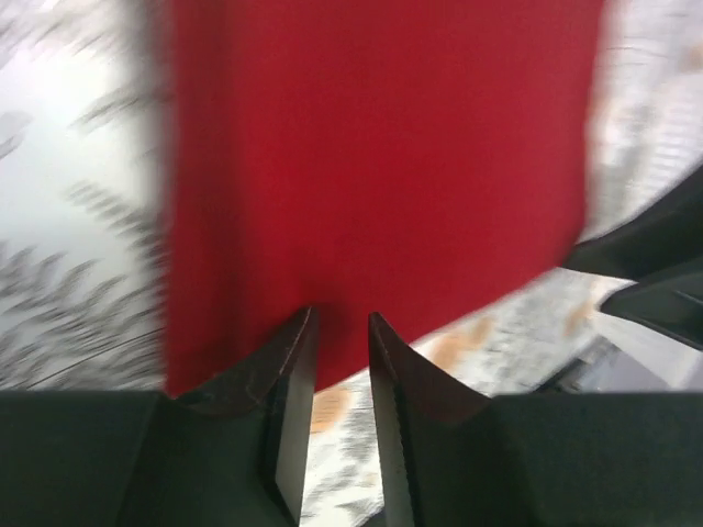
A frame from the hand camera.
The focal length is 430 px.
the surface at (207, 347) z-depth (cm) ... 14.8
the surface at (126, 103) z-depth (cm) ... 11.1
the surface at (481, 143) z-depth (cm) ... 22.2
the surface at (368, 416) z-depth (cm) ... 24.5
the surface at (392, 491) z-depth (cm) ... 8.4
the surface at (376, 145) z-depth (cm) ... 17.3
